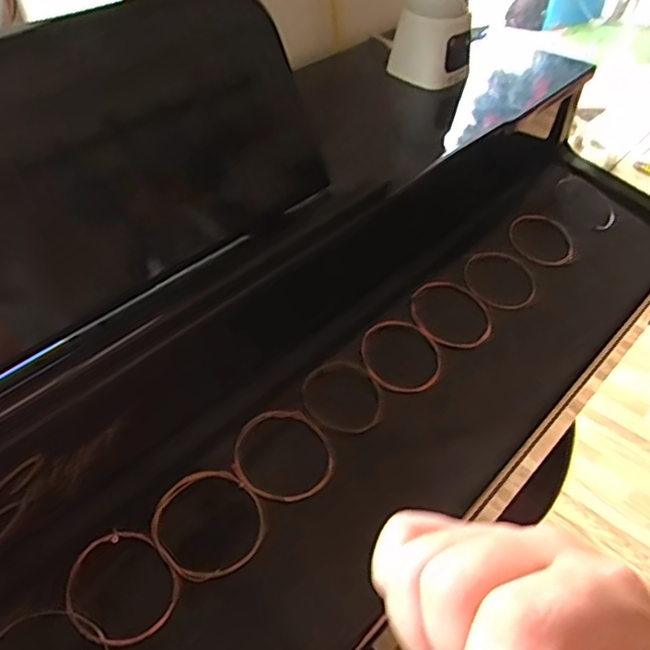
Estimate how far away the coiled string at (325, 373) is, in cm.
50.8
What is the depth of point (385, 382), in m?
0.55
